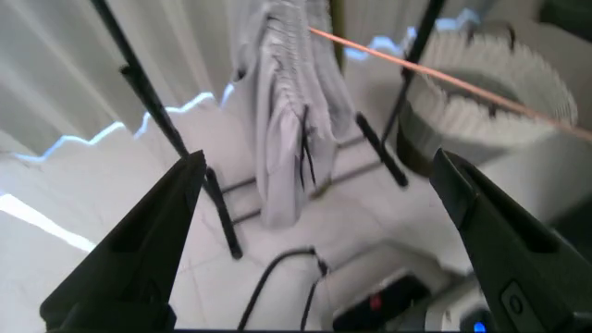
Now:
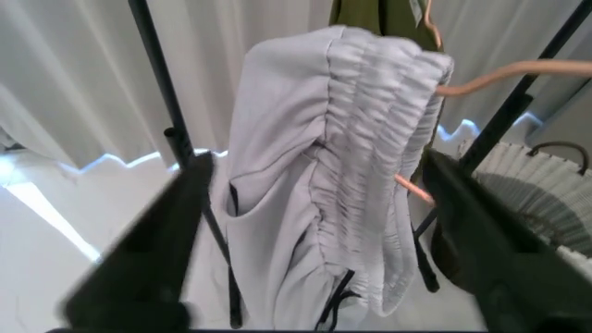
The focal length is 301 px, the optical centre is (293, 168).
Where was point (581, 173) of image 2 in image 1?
[511, 48]
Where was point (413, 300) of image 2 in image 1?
[386, 198]
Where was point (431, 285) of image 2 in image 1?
[401, 181]
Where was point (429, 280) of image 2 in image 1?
[399, 179]
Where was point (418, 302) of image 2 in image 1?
[391, 199]
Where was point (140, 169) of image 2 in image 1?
[105, 143]
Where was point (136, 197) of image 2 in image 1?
[109, 170]
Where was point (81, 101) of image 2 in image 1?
[18, 80]
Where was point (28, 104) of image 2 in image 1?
out of view
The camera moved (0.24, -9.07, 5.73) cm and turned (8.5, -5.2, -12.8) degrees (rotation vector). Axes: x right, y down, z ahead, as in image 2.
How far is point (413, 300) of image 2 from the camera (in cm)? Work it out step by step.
In image 1: (386, 198)
Lens distortion: small
With the camera's turn undone = (386, 198) rotated by (-8.5, 5.2, 12.8) degrees = (405, 270)
Shift in y = 270 − 300 = -30 px
Pixels from centre = 270 − 168 = 102 px
Depth = (focal length × move down − pixels from centre × move ahead) ÷ shift = (301 × (-9.07) − 102 × 5.73) ÷ (-30) = (-2730.07 − 584.46) ÷ (-30) = -3314.53 ÷ (-30) = 110.5 cm
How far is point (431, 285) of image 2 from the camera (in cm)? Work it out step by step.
In image 1: (401, 181)
Lens distortion: small
With the camera's turn undone = (401, 181) rotated by (-8.5, 5.2, 12.8) degrees = (425, 256)
Shift in y = 256 − 285 = -29 px
Pixels from centre = 256 − 168 = 88 px
Depth = (focal length × move down − pixels from centre × move ahead) ÷ shift = (301 × (-9.07) − 88 × 5.73) ÷ (-29) = (-2730.07 − 504.24) ÷ (-29) = -3234.31 ÷ (-29) = 111.5 cm
